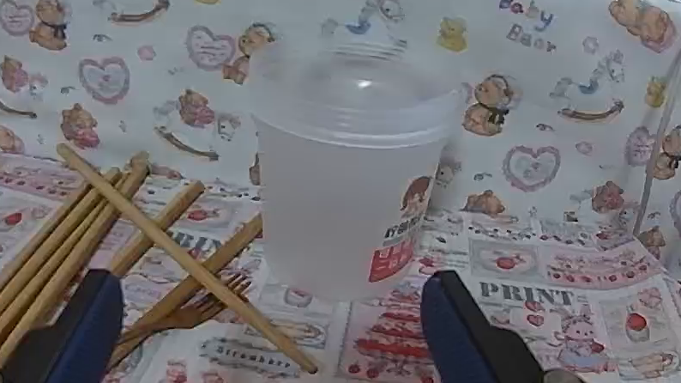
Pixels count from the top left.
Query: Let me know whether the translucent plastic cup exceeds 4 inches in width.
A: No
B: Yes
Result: A: No
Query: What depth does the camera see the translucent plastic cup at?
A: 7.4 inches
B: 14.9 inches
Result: A: 7.4 inches
